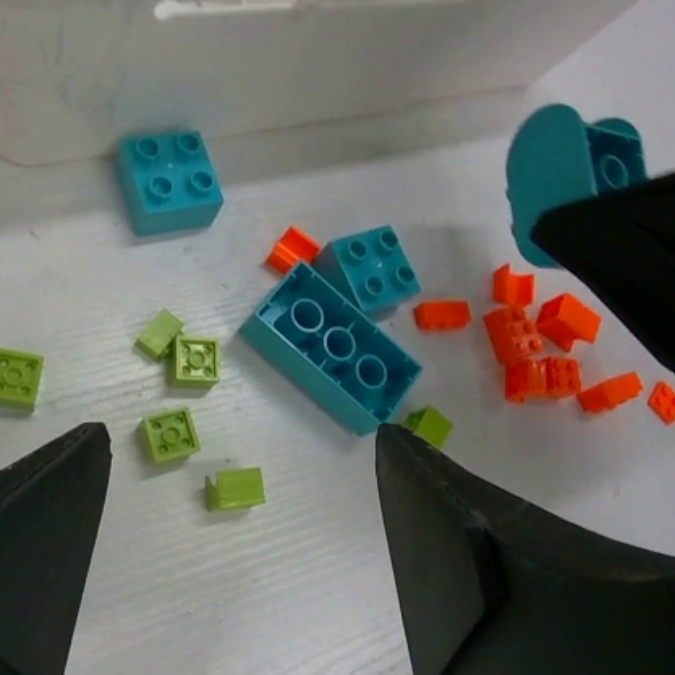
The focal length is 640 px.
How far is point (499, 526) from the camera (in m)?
0.084
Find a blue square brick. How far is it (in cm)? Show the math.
Location: (165, 172)
Edges: (162, 134), (177, 230)
Apparent size = √((177 - 162)² + (230 - 134)²) = 97 px
Real size ≈ 3.6 cm
Depth = focal length · real size / apparent size = 640 · 3.6 / 97 = 23.8 cm
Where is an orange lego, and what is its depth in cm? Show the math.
Location: (565, 319)
Edges: (543, 304), (593, 341)
Apparent size = √((593 - 543)² + (341 - 304)²) = 62 px
Real size ≈ 2.8 cm
Depth = focal length · real size / apparent size = 640 · 2.8 / 62 = 28.9 cm
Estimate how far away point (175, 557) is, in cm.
21.6
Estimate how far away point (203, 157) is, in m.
0.241
